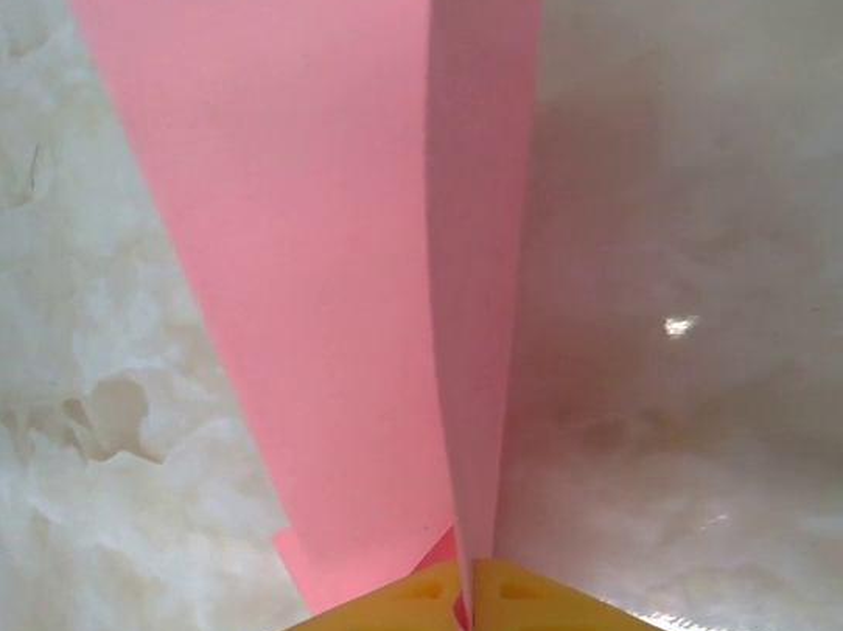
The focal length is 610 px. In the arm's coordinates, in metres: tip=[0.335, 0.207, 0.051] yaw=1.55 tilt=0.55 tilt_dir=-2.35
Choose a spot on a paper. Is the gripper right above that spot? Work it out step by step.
Paper: at (321, 182)
Where the gripper would land: (554, 506)
Error right in the image ≈ -0.058 m
Error up in the image ≈ 0.073 m
Image right, in the arm's axes = (cos(yaw), sin(yaw)) = (cos(1.55), sin(1.55)) = (0.021, 1.000)
Image up, in the arm's axes = (-sin(yaw), cos(yaw)) = (-1.000, 0.021)
Move = error right × image right + error up × image up = -0.058 × (0.021, 1.000) + 0.073 × (-1.000, 0.021) = (-0.074, -0.056) m
New position = tip + move = (0.335, 0.207) + (-0.074, -0.056) = (0.261, 0.151) m
Distance to move = √((-0.074)² + (-0.056)²) = 0.093 m
Lined up (within 0.02 m)? 0.093 ≥ 0.02, so no
